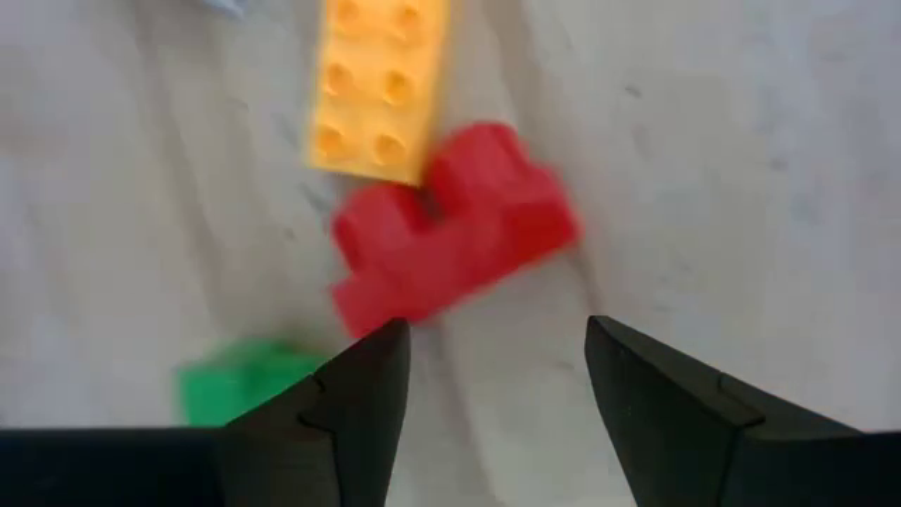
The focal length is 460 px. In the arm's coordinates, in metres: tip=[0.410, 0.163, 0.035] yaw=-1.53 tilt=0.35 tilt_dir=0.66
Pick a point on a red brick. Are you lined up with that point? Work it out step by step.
Red brick: at (451, 226)
Where the gripper would land: (508, 311)
Error right in the picture ≈ -0.013 m
Error up in the picture ≈ 0.026 m
Picture right, in the arm's axes = (cos(yaw), sin(yaw)) = (cos(-1.53), sin(-1.53)) = (0.041, -0.999)
Picture up, in the arm's axes = (-sin(yaw), cos(yaw)) = (0.999, 0.041)
Move = error right · picture right + error up · picture up = -0.013 · (0.041, -0.999) + 0.026 · (0.999, 0.041) = (0.025, 0.014) m
Target = tip + move = (0.410, 0.163) + (0.025, 0.014) = (0.435, 0.177) m
Length of the move = √(0.025² + 0.014²) = 0.029 m
Lined up (within 0.02 m)? 0.029 ≥ 0.02, so no
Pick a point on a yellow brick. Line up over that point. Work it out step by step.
Yellow brick: at (377, 86)
Where the gripper would land: (508, 311)
Error right in the picture ≈ -0.032 m
Error up in the picture ≈ 0.061 m
Picture right, in the arm's axes = (cos(yaw), sin(yaw)) = (cos(-1.53), sin(-1.53)) = (0.041, -0.999)
Picture up, in the arm's axes = (-sin(yaw), cos(yaw)) = (0.999, 0.041)
Move = error right · picture right + error up · picture up = -0.032 · (0.041, -0.999) + 0.061 · (0.999, 0.041) = (0.060, 0.034) m
Target = tip + move = (0.410, 0.163) + (0.060, 0.034) = (0.470, 0.197) m
Length of the move = √(0.060² + 0.034²) = 0.069 m
Lined up to begin with (within 0.02 m)? 0.069 ≥ 0.02, so no
